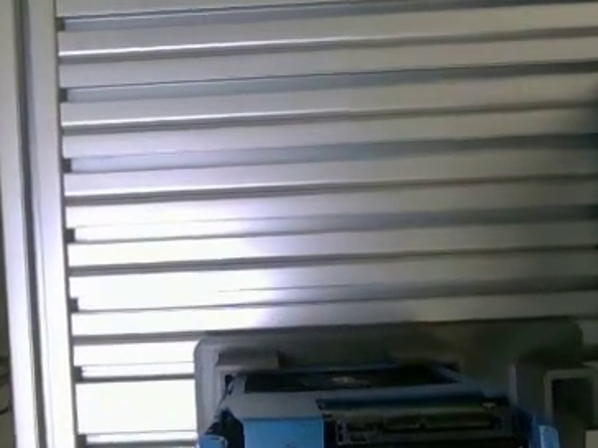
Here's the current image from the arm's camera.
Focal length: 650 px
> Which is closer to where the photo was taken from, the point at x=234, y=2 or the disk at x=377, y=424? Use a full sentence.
In the depth comparison of the point at x=234, y=2 and the disk at x=377, y=424, the closer one is the disk at x=377, y=424.
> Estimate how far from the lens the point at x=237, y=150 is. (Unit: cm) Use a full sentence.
Seen from the camera, the point at x=237, y=150 lies at a depth of 36.8 centimetres.
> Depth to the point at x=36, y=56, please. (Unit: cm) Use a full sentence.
The point at x=36, y=56 has a depth from the camera of 36.4 centimetres.
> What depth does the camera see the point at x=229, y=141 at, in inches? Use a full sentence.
The distance between the lens and the point at x=229, y=141 is 14.4 inches.
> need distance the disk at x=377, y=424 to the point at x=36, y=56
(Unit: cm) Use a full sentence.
The 3D distance between the disk at x=377, y=424 and the point at x=36, y=56 comes to 28.2 centimetres.
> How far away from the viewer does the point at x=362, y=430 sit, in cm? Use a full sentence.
Along the camera's viewing axis, the point at x=362, y=430 is 21.2 centimetres out.
